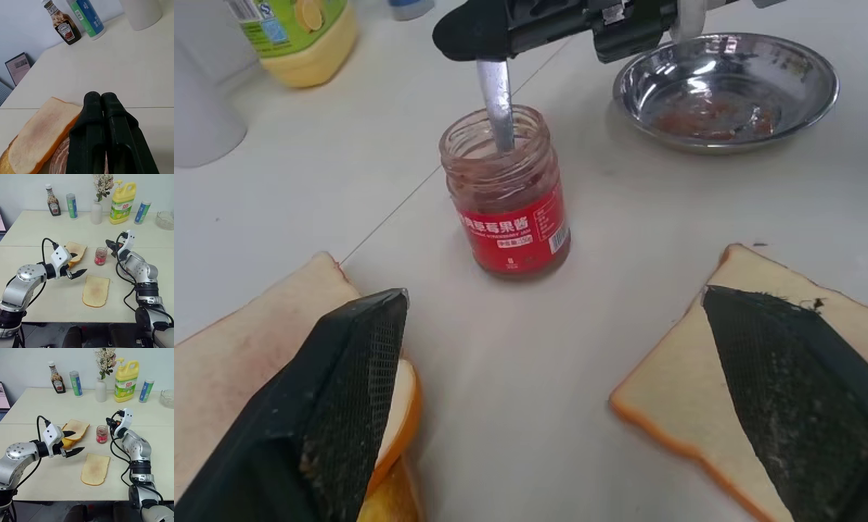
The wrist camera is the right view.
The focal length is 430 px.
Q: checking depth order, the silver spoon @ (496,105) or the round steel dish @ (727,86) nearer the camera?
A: the silver spoon
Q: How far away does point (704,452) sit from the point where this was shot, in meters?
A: 0.161 m
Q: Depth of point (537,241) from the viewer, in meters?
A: 0.218 m
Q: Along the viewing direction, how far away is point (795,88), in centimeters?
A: 28.9 cm
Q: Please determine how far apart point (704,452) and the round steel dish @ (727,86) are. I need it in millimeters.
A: 274 mm
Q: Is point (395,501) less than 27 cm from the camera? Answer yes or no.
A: yes
